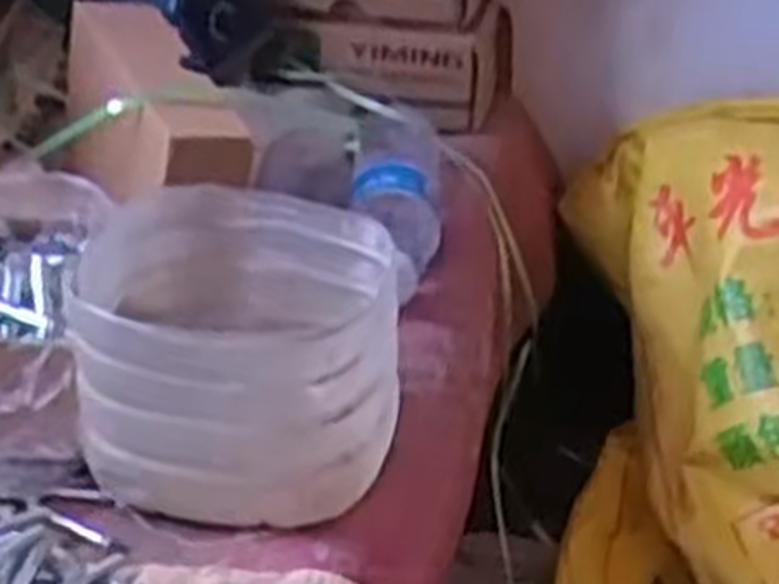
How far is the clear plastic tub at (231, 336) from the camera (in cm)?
68.8
